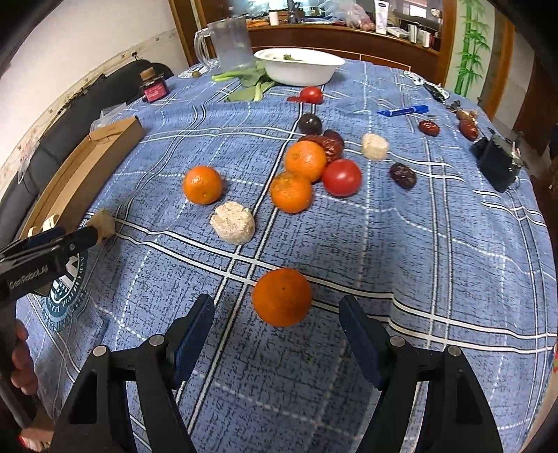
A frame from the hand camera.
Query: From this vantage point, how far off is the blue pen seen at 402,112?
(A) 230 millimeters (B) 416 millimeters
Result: A
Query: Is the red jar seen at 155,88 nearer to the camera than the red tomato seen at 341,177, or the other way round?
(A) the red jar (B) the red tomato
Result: B
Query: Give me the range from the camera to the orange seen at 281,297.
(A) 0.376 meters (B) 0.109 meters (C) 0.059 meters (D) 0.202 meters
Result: B
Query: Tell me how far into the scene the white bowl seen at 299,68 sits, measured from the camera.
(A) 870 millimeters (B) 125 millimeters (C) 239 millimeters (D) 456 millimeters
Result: C
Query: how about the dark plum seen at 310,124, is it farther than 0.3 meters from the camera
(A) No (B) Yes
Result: A
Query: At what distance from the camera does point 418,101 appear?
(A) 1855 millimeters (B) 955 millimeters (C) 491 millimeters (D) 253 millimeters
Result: D
